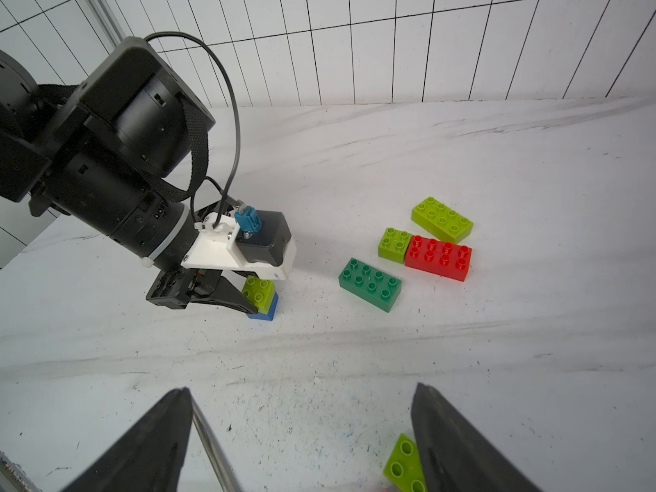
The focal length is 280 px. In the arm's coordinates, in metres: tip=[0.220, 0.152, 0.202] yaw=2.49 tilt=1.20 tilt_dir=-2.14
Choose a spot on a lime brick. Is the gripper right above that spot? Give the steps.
Lime brick: at (434, 216)
Spot straight below the gripper: (346, 466)
Gap right in the image ≈ 0.137 m
Gap up in the image ≈ 0.230 m
Image right, in the arm's axes = (cos(yaw), sin(yaw)) = (cos(2.49), sin(2.49)) = (-0.795, 0.606)
Image up, in the arm's axes = (-sin(yaw), cos(yaw)) = (-0.606, -0.795)
Move = gap right * image right + gap up * image up = 0.137 * (-0.795, 0.606) + 0.230 * (-0.606, -0.795) = (-0.248, -0.100) m
New position = tip + move = (0.220, 0.152) + (-0.248, -0.100) = (-0.028, 0.052) m
Distance to move = sqrt((-0.248)^2 + (-0.100)^2) = 0.267 m
Lined up (within 0.02 m)? 0.267 >= 0.02, so no
